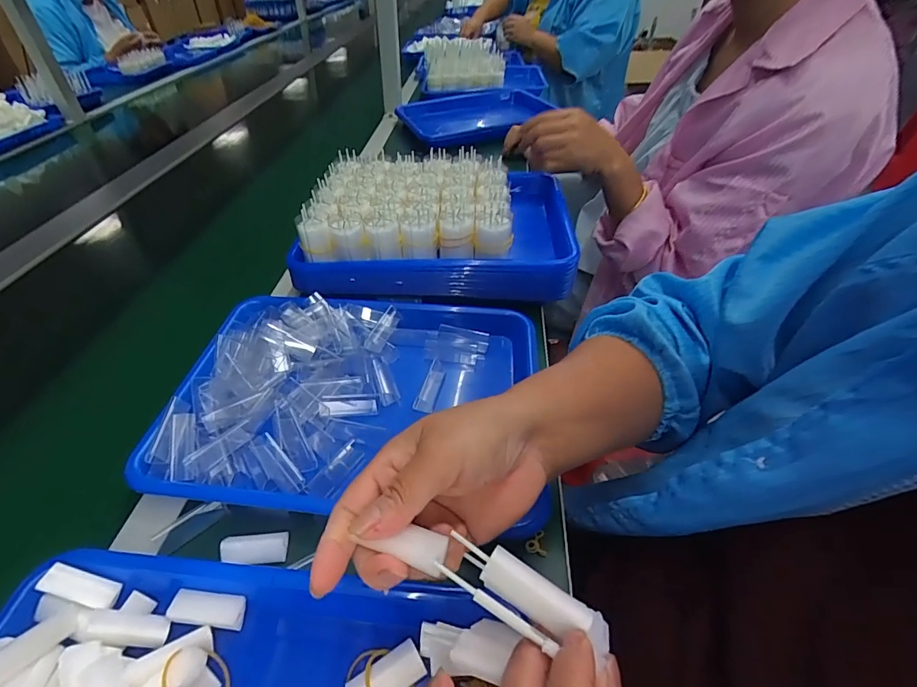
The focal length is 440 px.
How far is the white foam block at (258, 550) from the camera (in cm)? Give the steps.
Opposite edges: (219, 553), (288, 546)
Real size: about 5.1 cm
Apparent size = sqrt((288 - 219)^2 + (553 - 546)^2) = 69 px
Distance = focal length * real size / apparent size = 440 * 5.1 / 69 = 32.5 cm
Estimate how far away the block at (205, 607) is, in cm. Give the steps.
Opposite edges: (170, 604), (245, 614)
Real size: about 4.9 cm
Apparent size = sqrt((245 - 170)^2 + (614 - 604)^2) = 76 px
Distance = focal length * real size / apparent size = 440 * 4.9 / 76 = 28.4 cm
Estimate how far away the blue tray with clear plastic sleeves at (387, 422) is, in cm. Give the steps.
Opposite edges: (130, 455), (555, 506)
Real size: about 40.6 cm
Apparent size = sqrt((555 - 130)^2 + (506 - 455)^2) = 428 px
Distance = focal length * real size / apparent size = 440 * 40.6 / 428 = 41.7 cm
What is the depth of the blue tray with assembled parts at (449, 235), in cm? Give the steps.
Opposite edges: (295, 221), (573, 230)
Real size: about 36.1 cm
Apparent size = sqrt((573 - 295)^2 + (230 - 221)^2) = 278 px
Distance = focal length * real size / apparent size = 440 * 36.1 / 278 = 57.1 cm
